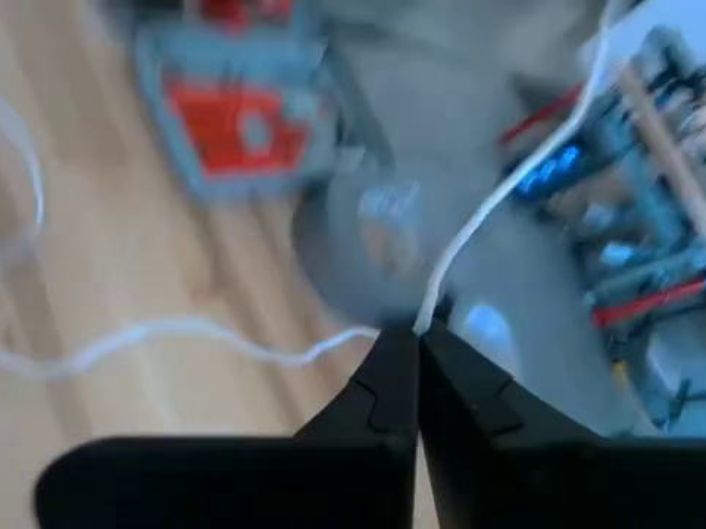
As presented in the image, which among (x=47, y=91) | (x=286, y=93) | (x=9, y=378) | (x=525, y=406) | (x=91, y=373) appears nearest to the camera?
(x=525, y=406)

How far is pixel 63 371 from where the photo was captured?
0.24m

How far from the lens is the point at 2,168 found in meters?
0.26

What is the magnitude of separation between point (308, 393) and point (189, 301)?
99mm

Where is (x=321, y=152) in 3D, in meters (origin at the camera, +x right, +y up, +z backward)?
(-0.027, 0.097, -0.407)

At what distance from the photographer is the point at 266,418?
29.8cm

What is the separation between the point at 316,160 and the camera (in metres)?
0.40

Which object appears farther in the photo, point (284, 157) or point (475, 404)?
point (284, 157)

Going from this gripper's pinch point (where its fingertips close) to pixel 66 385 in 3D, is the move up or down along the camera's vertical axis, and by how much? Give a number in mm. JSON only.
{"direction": "down", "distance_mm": 42}

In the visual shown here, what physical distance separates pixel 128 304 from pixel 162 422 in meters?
0.07

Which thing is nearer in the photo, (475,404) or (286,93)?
(475,404)

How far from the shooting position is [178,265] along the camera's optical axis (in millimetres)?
301

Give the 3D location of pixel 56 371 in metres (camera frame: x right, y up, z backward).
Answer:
(-0.146, -0.053, -0.239)

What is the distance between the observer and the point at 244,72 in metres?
0.38

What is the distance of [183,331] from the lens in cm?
28.6

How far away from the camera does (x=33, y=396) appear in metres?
0.23

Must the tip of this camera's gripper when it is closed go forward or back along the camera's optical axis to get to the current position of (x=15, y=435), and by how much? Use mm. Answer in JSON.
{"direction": "forward", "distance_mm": 111}

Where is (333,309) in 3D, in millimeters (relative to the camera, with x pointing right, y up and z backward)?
(-15, -34, -368)

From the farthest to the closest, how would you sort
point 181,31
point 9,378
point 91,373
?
point 181,31 → point 91,373 → point 9,378

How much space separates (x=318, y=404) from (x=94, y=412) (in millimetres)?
136

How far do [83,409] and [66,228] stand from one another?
0.10 meters

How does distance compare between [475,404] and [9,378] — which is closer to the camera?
[475,404]

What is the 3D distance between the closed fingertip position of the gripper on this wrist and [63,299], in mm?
220

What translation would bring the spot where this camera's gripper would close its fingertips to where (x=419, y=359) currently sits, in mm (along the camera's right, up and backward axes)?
(-4, 1, 25)

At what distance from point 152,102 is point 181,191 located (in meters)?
0.07

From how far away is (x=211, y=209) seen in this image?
0.33 metres
